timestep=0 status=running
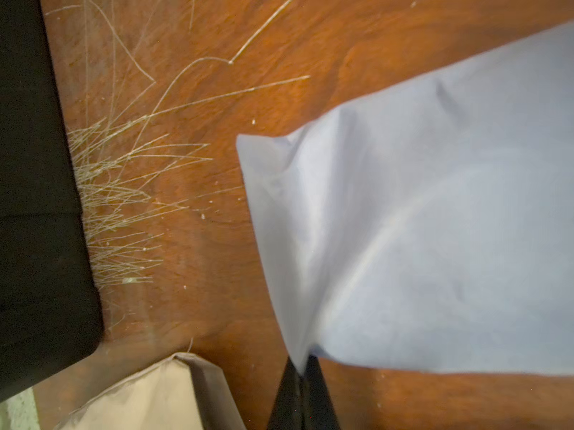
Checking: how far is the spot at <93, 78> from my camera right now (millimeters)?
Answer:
183
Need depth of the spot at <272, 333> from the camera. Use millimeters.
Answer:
125
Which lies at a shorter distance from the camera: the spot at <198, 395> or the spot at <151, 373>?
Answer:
spot at <198, 395>
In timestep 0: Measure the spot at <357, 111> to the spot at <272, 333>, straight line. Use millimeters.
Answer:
106
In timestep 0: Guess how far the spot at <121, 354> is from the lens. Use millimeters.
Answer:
194
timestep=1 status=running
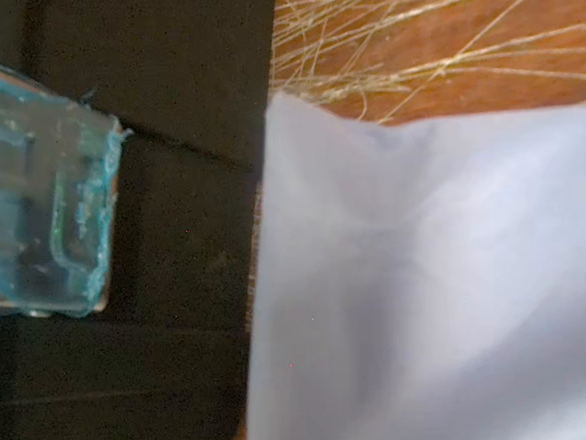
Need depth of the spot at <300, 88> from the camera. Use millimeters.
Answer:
183
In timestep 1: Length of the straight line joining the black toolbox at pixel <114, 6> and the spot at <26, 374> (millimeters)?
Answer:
88
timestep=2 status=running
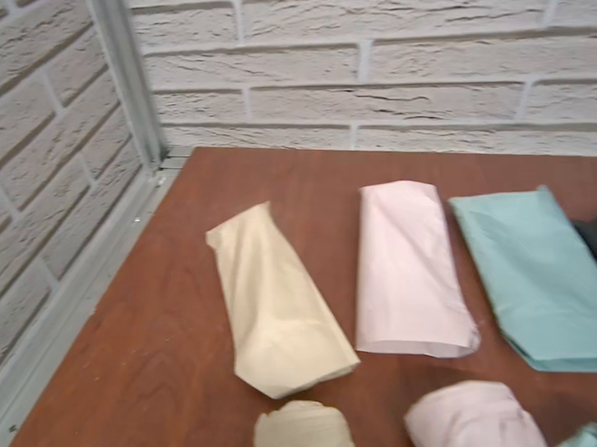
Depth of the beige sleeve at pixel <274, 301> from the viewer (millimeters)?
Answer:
305
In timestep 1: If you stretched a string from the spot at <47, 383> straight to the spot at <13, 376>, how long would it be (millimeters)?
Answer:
8
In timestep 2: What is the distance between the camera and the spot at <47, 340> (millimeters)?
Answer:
355
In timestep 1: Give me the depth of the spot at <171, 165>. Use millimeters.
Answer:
146
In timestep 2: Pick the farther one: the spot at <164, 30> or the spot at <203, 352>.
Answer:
spot at <164, 30>
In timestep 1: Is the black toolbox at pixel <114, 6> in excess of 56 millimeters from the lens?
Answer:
Yes
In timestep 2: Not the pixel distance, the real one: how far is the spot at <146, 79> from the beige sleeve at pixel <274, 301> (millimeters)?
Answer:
380
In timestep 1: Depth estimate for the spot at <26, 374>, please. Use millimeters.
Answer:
105
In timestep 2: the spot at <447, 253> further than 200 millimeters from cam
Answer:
Yes
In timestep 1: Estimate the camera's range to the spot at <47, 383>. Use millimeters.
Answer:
109
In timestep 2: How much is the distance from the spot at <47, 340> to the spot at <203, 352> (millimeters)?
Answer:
178
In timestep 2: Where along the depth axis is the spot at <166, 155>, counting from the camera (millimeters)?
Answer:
584
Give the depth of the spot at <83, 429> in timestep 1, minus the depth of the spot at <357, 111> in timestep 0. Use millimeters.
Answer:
21
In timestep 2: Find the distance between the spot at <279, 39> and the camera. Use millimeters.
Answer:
489
